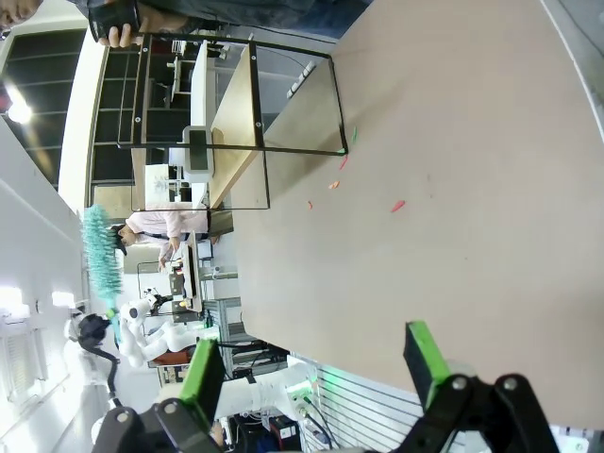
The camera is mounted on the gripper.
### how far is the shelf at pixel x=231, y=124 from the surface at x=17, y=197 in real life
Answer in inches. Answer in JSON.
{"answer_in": 121.0}

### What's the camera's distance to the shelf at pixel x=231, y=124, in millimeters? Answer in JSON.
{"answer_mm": 610}

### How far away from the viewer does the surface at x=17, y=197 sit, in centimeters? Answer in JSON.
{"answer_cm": 235.0}

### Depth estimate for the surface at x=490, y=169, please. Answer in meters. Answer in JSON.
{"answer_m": 0.313}

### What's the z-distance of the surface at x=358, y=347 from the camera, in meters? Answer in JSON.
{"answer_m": 0.556}

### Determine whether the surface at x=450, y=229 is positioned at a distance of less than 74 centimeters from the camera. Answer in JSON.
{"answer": true}

